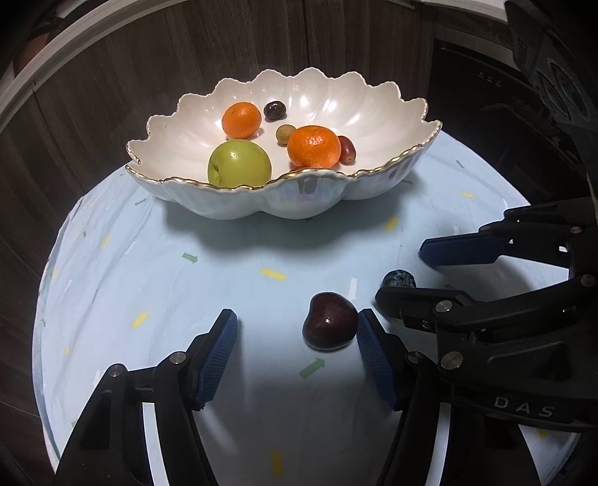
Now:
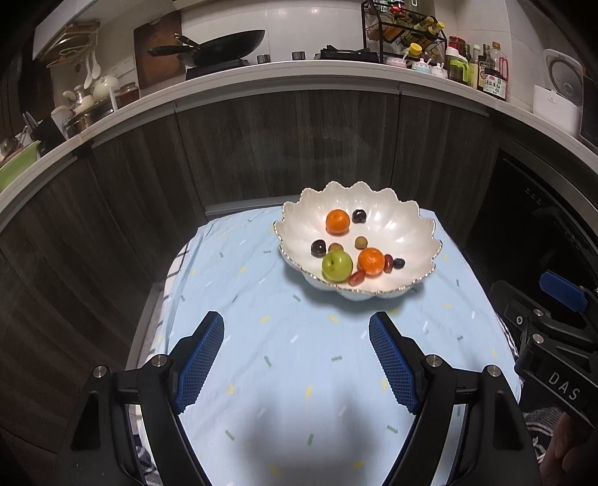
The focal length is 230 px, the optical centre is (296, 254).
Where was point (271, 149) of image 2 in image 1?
[145, 84]
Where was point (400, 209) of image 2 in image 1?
[334, 86]
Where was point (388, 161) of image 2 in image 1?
[302, 62]
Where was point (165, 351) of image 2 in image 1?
[46, 418]
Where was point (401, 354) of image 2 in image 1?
on the gripper
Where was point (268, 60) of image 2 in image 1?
out of view
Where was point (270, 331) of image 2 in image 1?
[152, 343]
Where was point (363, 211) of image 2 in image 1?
[279, 102]
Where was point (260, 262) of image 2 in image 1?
[130, 220]
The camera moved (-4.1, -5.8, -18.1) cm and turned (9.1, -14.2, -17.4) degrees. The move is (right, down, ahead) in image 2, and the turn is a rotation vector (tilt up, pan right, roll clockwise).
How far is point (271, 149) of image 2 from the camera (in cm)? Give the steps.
Match in image 1: (145, 84)
Lens distortion: too large to triangulate
Depth by eye ≈ 55.8 cm
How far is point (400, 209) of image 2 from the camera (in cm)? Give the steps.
Match in image 1: (334, 86)
Lens distortion: too large to triangulate
Depth by eye ≈ 42.6 cm
